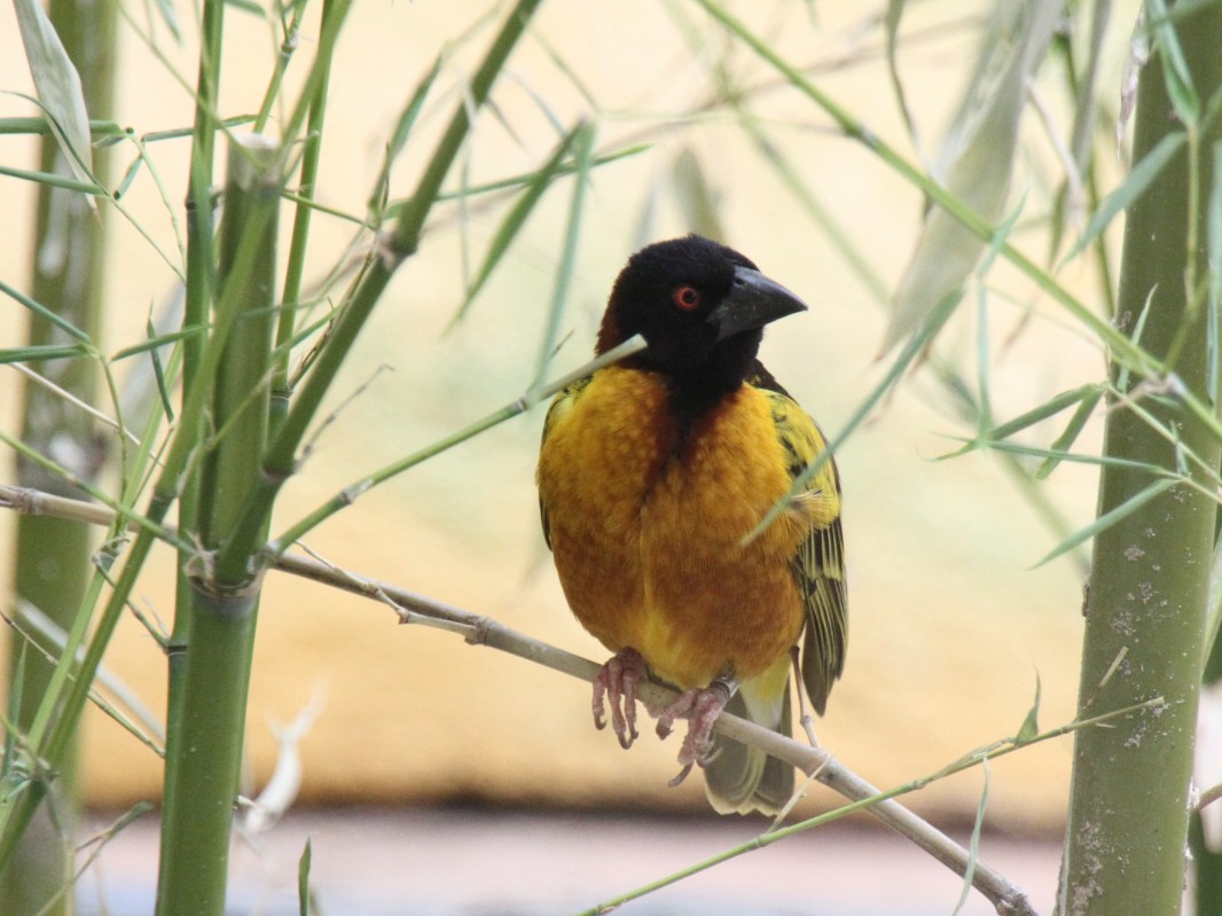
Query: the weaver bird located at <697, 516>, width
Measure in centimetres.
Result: A grasp on the weaver bird located at <697, 516> requires a jaw opening of about 6.9 cm.
